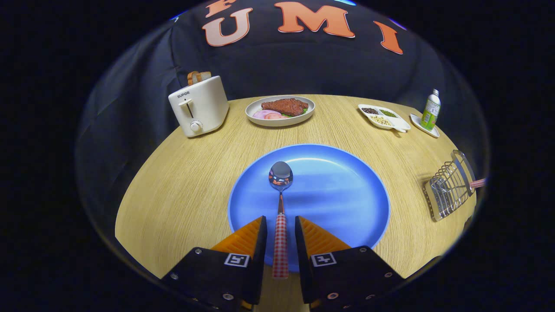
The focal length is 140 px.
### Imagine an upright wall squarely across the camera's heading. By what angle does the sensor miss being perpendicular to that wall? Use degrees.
47 deg

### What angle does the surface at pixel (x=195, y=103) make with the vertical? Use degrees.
3 deg

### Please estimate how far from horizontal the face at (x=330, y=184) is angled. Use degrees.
2 deg

